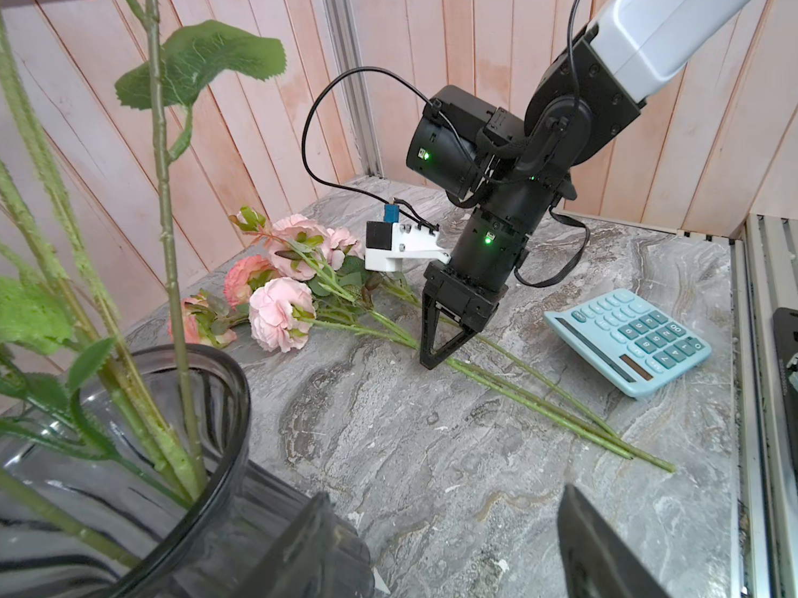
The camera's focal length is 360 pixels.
What left-right shift would put the TCP in line with the vase? Round it.
14 centimetres to the left

is the light blue calculator more right than the gripper fingers
yes

if the hand moves 6 centimetres straight ahead, does it still fall short of the vase
no

How far must the end effector move forward until its tips are level with the light blue calculator? Round it.
25 centimetres

